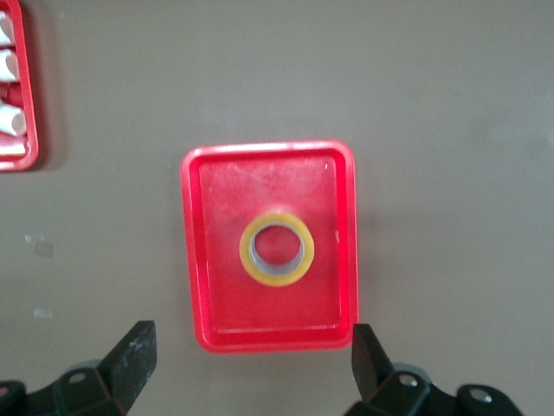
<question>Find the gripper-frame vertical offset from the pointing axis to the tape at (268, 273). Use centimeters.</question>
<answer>7.7 cm down</answer>
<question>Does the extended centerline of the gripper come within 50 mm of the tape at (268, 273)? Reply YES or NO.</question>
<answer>NO</answer>
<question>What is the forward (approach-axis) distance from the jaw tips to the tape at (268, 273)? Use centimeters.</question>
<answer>approx. 34.0 cm</answer>
